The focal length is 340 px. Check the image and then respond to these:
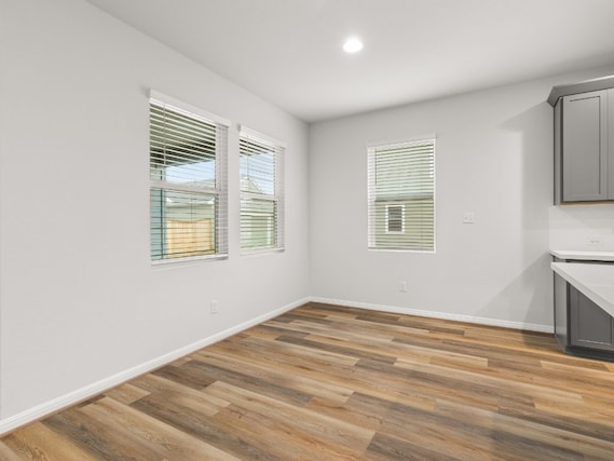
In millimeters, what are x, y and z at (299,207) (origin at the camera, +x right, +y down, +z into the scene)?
(-105, -318, 4711)

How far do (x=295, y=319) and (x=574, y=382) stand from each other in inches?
105

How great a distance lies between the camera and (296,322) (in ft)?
13.0

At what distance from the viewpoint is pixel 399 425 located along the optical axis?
1.92 meters

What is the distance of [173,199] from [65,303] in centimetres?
114

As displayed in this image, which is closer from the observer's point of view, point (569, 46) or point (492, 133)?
point (569, 46)

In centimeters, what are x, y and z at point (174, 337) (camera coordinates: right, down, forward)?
(-114, 92, 290)

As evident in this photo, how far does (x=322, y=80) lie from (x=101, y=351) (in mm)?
3100

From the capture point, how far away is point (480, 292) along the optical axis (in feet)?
12.6

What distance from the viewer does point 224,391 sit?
7.66 ft

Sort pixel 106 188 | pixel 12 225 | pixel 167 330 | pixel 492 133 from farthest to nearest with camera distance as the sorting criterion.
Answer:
pixel 492 133
pixel 167 330
pixel 106 188
pixel 12 225

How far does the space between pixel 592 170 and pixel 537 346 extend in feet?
5.49

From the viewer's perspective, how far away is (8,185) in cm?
189

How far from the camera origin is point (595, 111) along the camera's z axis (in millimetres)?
2982

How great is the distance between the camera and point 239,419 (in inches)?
78.8

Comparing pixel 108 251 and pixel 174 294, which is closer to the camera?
pixel 108 251

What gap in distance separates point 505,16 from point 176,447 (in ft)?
11.5

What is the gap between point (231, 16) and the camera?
8.00 feet

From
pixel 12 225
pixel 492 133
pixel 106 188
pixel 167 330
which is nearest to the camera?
pixel 12 225

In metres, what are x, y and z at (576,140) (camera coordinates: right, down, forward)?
(2.46, -0.82, 3.07)

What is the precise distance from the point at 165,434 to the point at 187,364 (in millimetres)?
962

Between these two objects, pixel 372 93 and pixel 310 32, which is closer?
pixel 310 32

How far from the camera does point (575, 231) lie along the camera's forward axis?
10.9 ft
